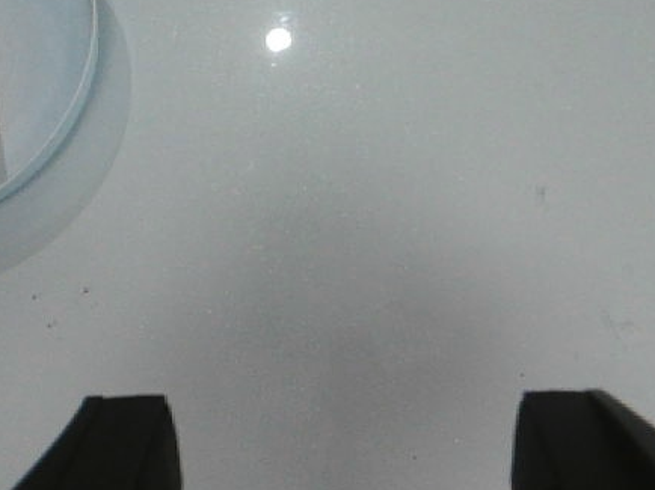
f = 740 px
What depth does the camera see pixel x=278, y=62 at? The depth is 34.9 cm.
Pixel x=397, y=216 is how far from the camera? 32.2 cm, roughly.
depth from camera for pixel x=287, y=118 Roughly 34.1 cm.
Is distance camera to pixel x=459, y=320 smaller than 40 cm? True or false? true
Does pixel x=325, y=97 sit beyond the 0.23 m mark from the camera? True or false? true
